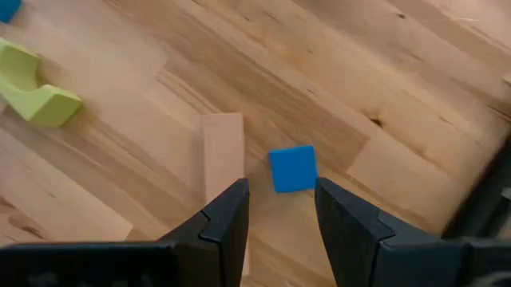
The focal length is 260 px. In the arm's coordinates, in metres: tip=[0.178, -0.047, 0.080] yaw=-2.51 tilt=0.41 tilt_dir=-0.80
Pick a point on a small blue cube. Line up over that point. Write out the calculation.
Small blue cube: at (291, 169)
Where the gripper would land: (279, 175)
Offset right in the image: about 0.009 m
Offset up in the image: about 0.005 m
Image right, in the arm's axes = (cos(yaw), sin(yaw)) = (cos(-2.51), sin(-2.51)) = (-0.807, -0.590)
Image up, in the arm's axes = (-sin(yaw), cos(yaw)) = (0.590, -0.807)
Move = offset right * image right + offset up * image up = 0.009 * (-0.807, -0.590) + 0.005 * (0.590, -0.807) = (-0.004, -0.009) m
Goal = tip + move = (0.178, -0.047) + (-0.004, -0.009) = (0.174, -0.056) m
Length of the move = sqrt((-0.004)^2 + (-0.009)^2) = 0.010 m
Lined up before moving (within 0.02 m)? 0.010 < 0.02, so yes
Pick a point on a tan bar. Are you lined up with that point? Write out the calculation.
Tan bar: at (222, 159)
Where the gripper would land: (279, 175)
Offset right in the image: about -0.047 m
Offset up in the image: about 0.011 m
Image right, in the arm's axes = (cos(yaw), sin(yaw)) = (cos(-2.51), sin(-2.51)) = (-0.807, -0.590)
Image up, in the arm's axes = (-sin(yaw), cos(yaw)) = (0.590, -0.807)
Move = offset right * image right + offset up * image up = -0.047 * (-0.807, -0.590) + 0.011 * (0.590, -0.807) = (0.044, 0.019) m
Goal = tip + move = (0.178, -0.047) + (0.044, 0.019) = (0.222, -0.028) m
Length of the move = sqrt(0.044^2 + 0.019^2) = 0.048 m
Lined up (within 0.02 m)? 0.048 >= 0.02, so no
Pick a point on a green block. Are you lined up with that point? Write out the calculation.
Green block: at (36, 91)
Where the gripper would land: (279, 175)
Offset right in the image: about -0.174 m
Offset up in the image: about 0.059 m
Image right, in the arm's axes = (cos(yaw), sin(yaw)) = (cos(-2.51), sin(-2.51)) = (-0.807, -0.590)
Image up, in the arm's axes = (-sin(yaw), cos(yaw)) = (0.590, -0.807)
Move = offset right * image right + offset up * image up = -0.174 * (-0.807, -0.590) + 0.059 * (0.590, -0.807) = (0.175, 0.055) m
Goal = tip + move = (0.178, -0.047) + (0.175, 0.055) = (0.353, 0.008) m
Length of the move = sqrt(0.175^2 + 0.055^2) = 0.183 m
Lined up (within 0.02 m)? 0.183 >= 0.02, so no
